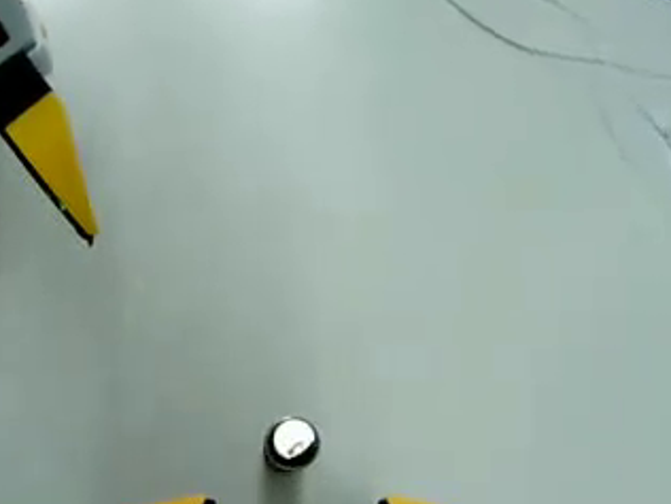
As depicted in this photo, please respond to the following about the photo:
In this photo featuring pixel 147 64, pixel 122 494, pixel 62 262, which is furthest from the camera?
pixel 147 64

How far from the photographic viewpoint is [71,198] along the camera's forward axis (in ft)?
0.39

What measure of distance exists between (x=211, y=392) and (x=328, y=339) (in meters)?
0.05

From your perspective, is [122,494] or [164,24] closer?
[122,494]

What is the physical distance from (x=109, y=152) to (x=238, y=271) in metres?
0.10

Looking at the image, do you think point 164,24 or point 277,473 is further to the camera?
point 164,24

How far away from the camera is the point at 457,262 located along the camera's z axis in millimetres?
213

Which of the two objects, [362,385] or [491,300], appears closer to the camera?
[362,385]

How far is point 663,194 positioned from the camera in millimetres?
275

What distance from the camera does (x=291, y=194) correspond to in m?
0.22

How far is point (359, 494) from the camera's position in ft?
0.51

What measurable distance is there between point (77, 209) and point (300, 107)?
15.7cm

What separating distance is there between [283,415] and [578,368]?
14.6 cm

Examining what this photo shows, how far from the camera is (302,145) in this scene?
23.5 cm

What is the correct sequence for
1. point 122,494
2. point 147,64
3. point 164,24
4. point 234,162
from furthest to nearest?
point 164,24
point 147,64
point 234,162
point 122,494

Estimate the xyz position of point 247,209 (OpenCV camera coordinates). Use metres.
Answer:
(-0.042, -0.021, 0.211)

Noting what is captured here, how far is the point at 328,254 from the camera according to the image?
20.5 cm

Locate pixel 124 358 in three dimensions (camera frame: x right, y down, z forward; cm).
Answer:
(-8.8, 4.3, 16.8)

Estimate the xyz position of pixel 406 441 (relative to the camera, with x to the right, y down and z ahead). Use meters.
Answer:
(0.030, 0.076, 0.169)

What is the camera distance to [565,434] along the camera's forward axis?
17.9 centimetres

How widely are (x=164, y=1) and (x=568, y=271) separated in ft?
1.12

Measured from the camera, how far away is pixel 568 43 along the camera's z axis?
353 mm
